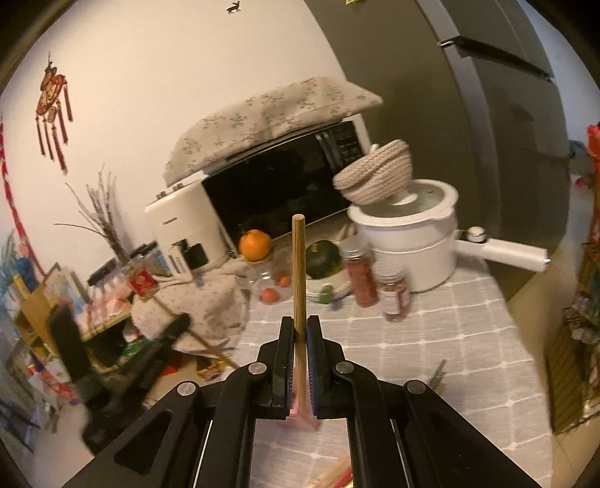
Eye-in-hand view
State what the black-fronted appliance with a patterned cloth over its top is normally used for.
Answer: Heating food
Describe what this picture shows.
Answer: A black gripper holds a thin wooden stick above a table with a checked cloth, with a microwave, a white pot, jars and fruit behind it and a tall grey fridge to the right.
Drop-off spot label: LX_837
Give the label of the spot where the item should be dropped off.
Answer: LX_837
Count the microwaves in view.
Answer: One
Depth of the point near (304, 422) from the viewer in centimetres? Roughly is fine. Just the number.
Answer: 26
